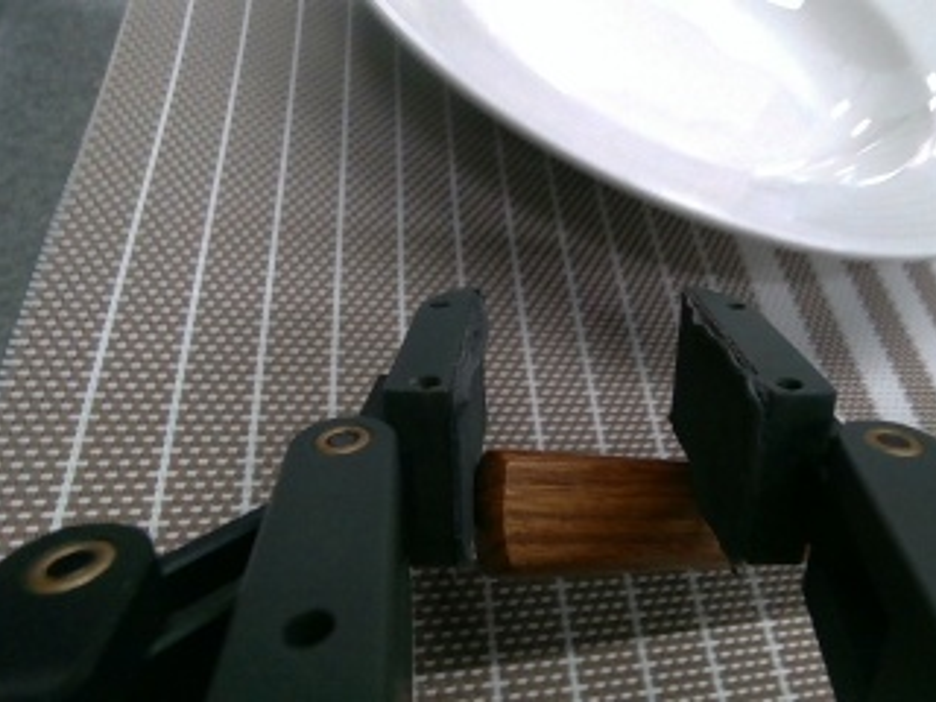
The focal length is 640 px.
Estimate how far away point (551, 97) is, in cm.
13.2
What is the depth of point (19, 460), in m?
0.096
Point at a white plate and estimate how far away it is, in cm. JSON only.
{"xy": [823, 124], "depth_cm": 20.0}
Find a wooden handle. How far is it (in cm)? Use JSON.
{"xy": [577, 513], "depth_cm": 8.8}
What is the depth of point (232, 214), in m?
0.130
